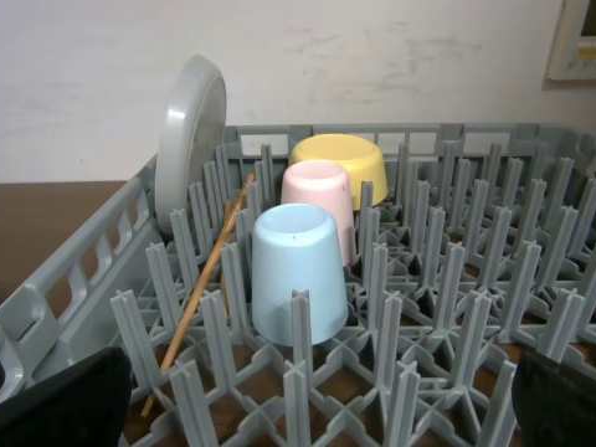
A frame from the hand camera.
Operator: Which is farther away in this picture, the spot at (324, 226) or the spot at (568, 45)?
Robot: the spot at (568, 45)
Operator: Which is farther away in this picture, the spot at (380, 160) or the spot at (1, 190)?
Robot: the spot at (1, 190)
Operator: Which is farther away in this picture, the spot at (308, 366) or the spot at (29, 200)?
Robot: the spot at (29, 200)
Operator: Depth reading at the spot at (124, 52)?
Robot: ~21.8in
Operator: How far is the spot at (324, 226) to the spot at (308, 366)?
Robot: ~3.6in
